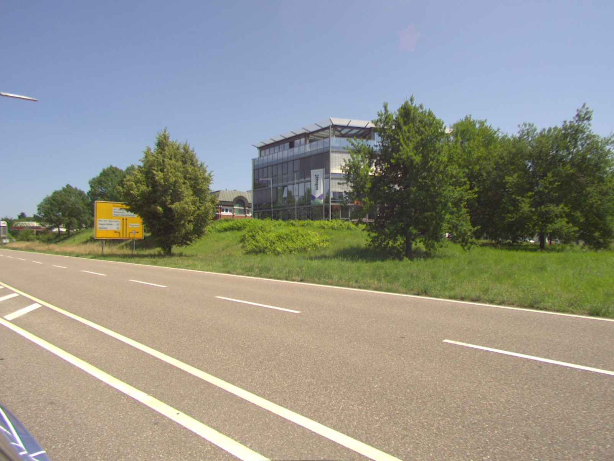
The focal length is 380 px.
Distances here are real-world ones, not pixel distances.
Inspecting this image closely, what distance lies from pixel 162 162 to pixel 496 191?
27730mm

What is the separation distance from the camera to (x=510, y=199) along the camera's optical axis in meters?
30.8

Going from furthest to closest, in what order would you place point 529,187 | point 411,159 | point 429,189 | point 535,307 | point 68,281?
1. point 529,187
2. point 429,189
3. point 411,159
4. point 68,281
5. point 535,307

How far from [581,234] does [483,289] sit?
96.4ft

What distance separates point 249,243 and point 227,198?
39.1 meters

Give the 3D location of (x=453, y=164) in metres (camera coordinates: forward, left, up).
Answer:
(22.42, -8.59, 3.74)

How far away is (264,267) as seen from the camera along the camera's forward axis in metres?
18.1

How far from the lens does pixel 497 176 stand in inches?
1323

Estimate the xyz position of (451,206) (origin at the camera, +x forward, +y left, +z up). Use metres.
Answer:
(21.40, -8.10, 1.32)

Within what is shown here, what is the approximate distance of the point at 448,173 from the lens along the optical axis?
69.6ft

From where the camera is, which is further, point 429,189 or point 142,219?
point 142,219

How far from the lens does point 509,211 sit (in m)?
32.4

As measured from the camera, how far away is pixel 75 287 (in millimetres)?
12297

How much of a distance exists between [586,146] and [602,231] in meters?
6.47

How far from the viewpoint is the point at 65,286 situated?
41.9 ft

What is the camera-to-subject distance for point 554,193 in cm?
2869

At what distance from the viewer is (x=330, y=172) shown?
4774 centimetres

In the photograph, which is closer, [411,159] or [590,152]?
[411,159]

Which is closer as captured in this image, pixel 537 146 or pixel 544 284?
pixel 544 284

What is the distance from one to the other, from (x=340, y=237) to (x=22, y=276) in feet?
73.3

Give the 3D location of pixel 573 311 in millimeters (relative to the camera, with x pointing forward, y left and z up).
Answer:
(7103, -4968, -1464)

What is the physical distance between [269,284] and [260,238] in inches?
860

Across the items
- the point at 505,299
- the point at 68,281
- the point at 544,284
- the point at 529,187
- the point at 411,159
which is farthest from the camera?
the point at 529,187
